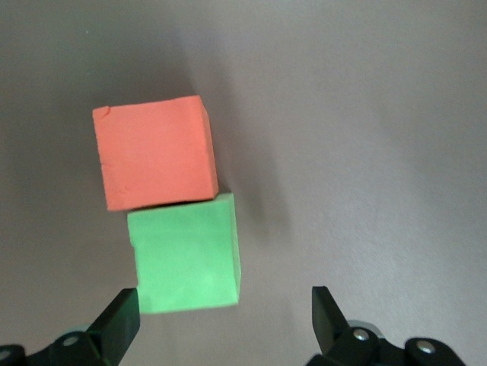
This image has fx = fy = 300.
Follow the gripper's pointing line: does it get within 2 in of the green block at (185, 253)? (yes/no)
yes

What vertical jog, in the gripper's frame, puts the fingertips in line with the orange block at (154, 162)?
up by 2.8 in

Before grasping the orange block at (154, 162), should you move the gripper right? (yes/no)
no

